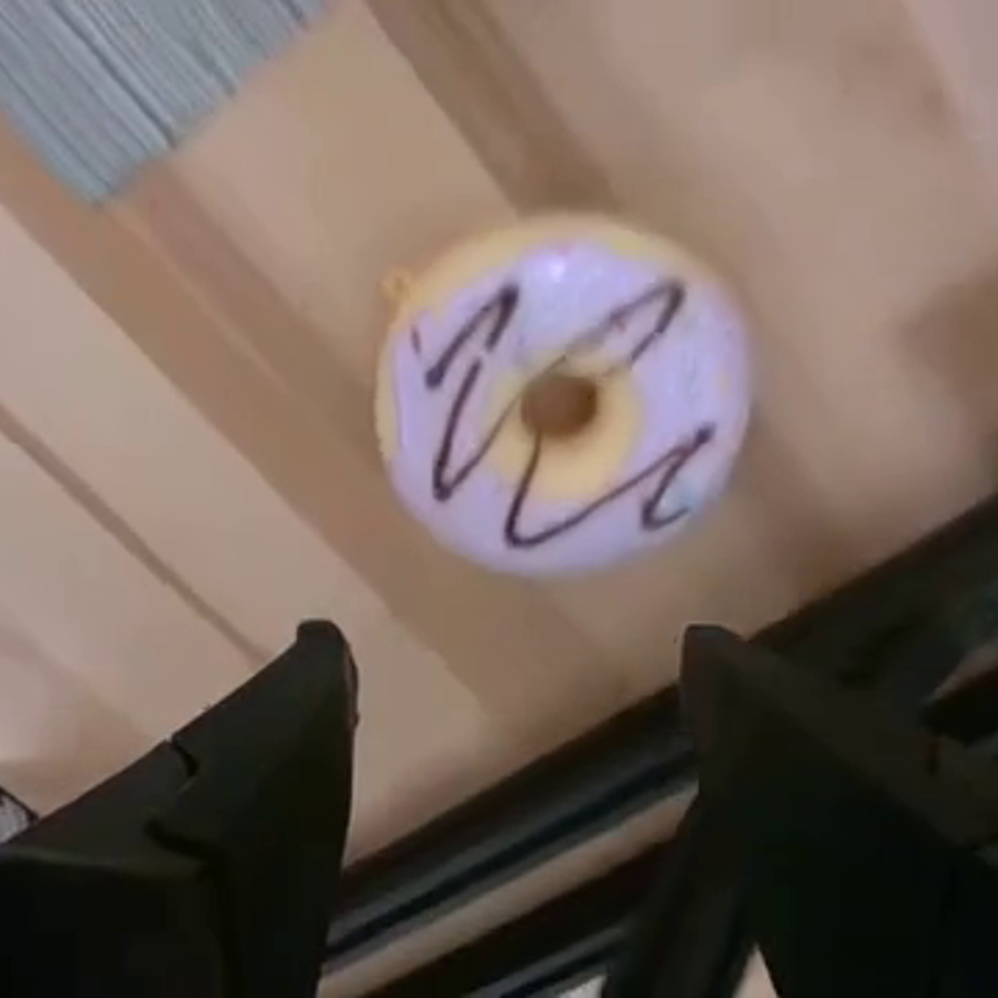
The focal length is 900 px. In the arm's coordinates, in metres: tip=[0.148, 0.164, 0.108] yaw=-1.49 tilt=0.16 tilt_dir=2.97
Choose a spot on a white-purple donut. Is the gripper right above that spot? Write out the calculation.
White-purple donut: pixel (564, 395)
Going straight down, the gripper lands at: (503, 366)
Offset right in the picture ≈ 0.014 m
Offset up in the picture ≈ -0.010 m
Picture right, in the arm's axes = (cos(yaw), sin(yaw)) = (cos(-1.49), sin(-1.49)) = (0.081, -0.997)
Picture up, in the arm's axes = (-sin(yaw), cos(yaw)) = (0.997, 0.081)
Move = offset right × picture right + offset up × picture up = 0.014 × (0.081, -0.997) + (-0.010) × (0.997, 0.081) = (-0.009, -0.015) m
New position = tip + move = (0.148, 0.164) + (-0.009, -0.015) = (0.139, 0.149) m
Distance to move = √((-0.009)² + (-0.015)²) = 0.017 m
Lined up (within 0.02 m)? 0.017 < 0.02, so yes
